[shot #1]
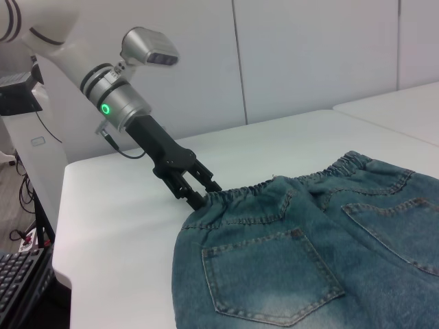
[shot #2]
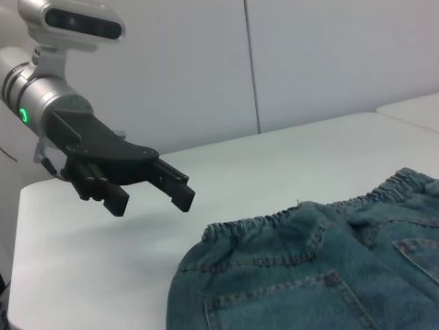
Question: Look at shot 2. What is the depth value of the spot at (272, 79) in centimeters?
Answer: 90.4

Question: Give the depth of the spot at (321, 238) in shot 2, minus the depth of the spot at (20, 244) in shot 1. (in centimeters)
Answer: -163.5

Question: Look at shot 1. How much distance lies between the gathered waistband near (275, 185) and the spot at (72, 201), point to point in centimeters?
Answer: 33.0

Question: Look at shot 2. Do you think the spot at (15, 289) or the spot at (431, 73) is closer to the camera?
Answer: spot at (15, 289)

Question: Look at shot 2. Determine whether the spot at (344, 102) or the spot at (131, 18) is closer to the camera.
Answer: spot at (131, 18)

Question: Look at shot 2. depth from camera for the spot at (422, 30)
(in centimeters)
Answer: 94.4

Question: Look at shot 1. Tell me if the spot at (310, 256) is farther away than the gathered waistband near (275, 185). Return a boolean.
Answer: false

